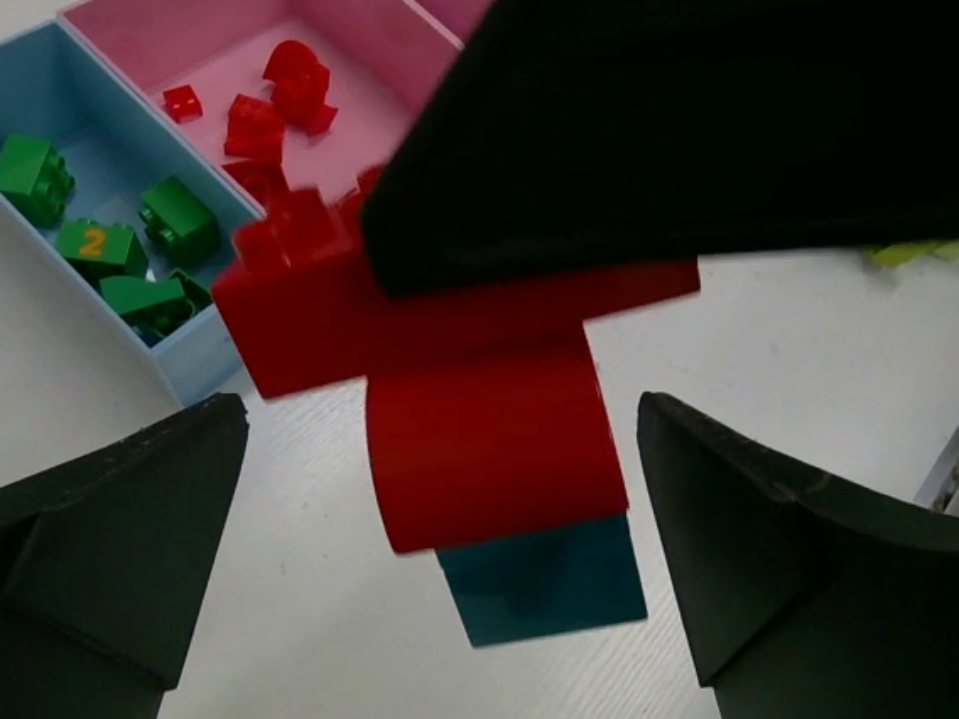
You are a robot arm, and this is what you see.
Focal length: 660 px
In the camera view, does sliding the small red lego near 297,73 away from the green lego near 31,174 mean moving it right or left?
right
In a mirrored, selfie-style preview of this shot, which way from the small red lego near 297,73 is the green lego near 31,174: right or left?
right
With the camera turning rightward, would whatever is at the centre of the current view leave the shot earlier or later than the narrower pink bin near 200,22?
later
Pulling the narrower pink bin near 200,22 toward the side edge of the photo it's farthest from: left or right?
right
